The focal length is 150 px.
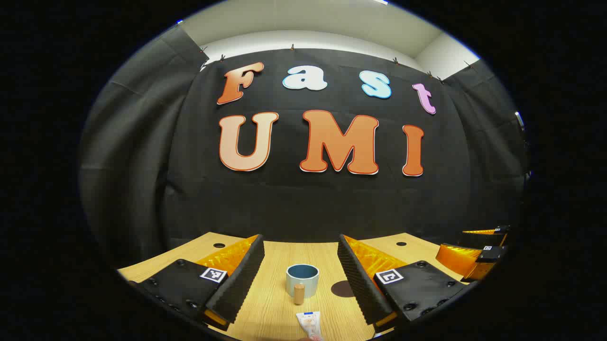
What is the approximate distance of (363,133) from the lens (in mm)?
671

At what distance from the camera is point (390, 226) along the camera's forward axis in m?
0.687

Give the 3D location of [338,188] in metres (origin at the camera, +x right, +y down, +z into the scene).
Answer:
(0.166, 0.077, 0.691)

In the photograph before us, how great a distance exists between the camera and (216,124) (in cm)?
68.6

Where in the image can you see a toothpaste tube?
(309,324)

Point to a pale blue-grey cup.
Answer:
(302, 279)

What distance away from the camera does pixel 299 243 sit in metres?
0.674

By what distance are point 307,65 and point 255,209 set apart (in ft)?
3.156

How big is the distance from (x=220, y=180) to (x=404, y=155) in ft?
3.203

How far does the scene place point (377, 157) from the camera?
2.241ft

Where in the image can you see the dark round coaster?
[342, 288]

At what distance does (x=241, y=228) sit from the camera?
0.683 m

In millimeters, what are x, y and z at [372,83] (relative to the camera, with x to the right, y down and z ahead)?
(401, -596, 660)

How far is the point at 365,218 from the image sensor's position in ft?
2.259

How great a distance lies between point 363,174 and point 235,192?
622 mm

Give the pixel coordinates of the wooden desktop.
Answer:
(275, 308)

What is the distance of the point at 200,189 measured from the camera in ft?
2.241

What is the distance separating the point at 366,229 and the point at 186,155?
1.097 meters
